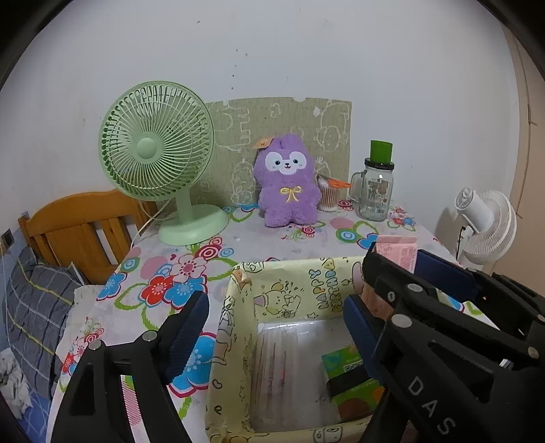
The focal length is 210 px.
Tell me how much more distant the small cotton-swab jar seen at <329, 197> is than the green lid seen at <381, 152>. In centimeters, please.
10.3
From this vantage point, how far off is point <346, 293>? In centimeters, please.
20.6
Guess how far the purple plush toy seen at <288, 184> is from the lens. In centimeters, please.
42.0
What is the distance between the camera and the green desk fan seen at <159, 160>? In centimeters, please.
27.7
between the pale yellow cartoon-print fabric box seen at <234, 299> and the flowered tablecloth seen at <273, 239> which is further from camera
flowered tablecloth
